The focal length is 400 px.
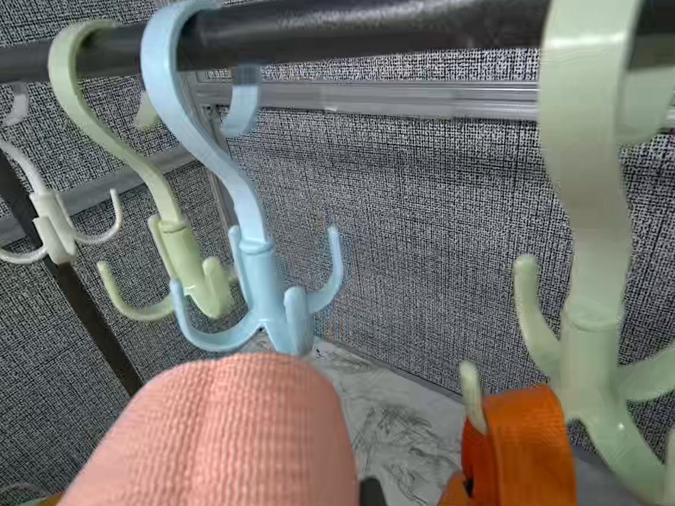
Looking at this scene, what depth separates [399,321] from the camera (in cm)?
72.4

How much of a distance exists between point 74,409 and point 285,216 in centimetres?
48.7

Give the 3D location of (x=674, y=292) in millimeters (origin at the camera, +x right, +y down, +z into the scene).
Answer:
(380, 42, 427)

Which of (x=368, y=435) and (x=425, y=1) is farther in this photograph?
(x=368, y=435)

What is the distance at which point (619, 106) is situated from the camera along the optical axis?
6.8 centimetres

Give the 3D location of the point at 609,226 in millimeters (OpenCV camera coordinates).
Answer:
(61, -5, 86)

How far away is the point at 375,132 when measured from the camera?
575 millimetres

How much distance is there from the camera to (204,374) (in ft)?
0.299

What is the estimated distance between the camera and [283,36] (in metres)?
0.111

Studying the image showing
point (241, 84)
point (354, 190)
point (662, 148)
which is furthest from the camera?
point (354, 190)

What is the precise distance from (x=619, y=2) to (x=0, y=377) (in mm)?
798

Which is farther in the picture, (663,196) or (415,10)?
(663,196)

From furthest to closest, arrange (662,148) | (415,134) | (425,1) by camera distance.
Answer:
(415,134) → (662,148) → (425,1)

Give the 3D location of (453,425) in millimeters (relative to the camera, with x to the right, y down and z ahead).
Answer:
(195, 271, 642)

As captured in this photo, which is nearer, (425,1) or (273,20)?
(425,1)

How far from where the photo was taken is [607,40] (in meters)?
0.065

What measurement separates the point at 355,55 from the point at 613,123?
2.48 inches

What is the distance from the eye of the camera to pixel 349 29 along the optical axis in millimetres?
100

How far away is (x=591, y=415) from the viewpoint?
0.110 m

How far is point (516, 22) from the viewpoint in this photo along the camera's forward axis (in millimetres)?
79

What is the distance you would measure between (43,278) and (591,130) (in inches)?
29.39

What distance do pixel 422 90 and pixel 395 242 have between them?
0.241 meters

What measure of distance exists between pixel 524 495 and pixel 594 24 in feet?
0.379
